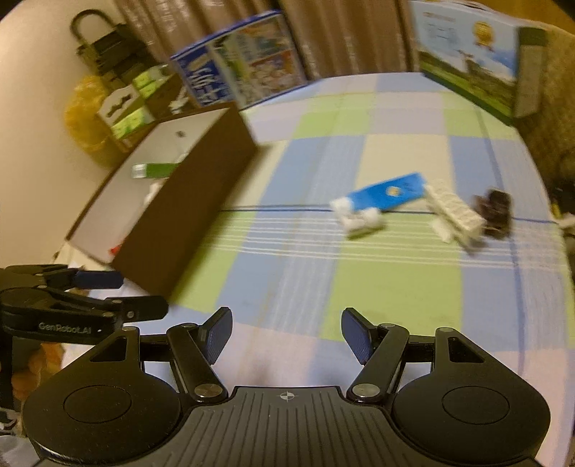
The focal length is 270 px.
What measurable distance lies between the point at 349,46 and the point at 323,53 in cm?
17.5

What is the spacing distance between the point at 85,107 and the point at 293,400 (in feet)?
5.729

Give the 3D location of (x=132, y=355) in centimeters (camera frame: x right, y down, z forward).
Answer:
(-4.6, 3.2, 6.5)

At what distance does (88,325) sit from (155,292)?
0.222 meters

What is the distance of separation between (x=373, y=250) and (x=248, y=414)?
27.9cm

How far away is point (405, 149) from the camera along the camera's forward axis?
373 mm

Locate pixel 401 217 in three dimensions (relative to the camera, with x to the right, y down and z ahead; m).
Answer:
(0.141, -0.037, 0.314)

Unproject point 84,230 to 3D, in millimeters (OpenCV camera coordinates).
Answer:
(-397, -32, 412)

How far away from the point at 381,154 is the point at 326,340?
28.9cm

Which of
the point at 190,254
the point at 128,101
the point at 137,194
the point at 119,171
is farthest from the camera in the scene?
the point at 128,101

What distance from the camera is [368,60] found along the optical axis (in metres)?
1.194

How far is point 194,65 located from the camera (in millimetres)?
494

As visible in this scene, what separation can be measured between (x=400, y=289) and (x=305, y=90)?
1.782 feet

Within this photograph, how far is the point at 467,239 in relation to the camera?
0.239 m

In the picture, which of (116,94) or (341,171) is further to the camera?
(116,94)

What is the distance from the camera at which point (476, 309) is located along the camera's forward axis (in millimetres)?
222

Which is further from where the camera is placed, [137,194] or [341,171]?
[137,194]

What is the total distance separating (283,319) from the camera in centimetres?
29.3

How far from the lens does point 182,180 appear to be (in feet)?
1.145

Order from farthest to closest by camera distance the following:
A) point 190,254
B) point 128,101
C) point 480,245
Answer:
1. point 128,101
2. point 190,254
3. point 480,245

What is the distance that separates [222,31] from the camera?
0.451 metres

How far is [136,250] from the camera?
0.301 metres

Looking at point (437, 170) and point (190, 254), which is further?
point (190, 254)
